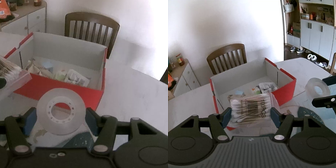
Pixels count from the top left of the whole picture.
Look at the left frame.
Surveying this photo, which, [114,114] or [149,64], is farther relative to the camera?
[149,64]

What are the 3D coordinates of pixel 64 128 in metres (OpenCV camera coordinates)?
(-0.020, 0.047, 0.135)

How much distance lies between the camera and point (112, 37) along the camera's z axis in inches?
42.39

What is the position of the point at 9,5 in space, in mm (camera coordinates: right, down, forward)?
(-581, -641, 818)

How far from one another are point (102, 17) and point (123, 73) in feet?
2.213

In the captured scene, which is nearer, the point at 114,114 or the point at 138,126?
the point at 138,126

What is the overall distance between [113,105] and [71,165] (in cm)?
38.0

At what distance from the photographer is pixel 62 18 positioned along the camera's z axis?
1135 mm

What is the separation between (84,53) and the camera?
47.2 centimetres

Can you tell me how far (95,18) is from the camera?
100.2 cm

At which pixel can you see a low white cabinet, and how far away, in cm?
(28,19), 88.7 cm

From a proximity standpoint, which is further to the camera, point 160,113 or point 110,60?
point 110,60

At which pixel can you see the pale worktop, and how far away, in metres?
(136,96), 0.459 metres

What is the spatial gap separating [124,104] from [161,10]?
3.064 ft

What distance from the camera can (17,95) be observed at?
36.7cm

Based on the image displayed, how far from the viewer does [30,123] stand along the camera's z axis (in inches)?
4.03

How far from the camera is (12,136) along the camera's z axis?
6.2 centimetres

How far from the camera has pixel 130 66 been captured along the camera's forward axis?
1284mm

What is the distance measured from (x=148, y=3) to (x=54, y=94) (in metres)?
1.110
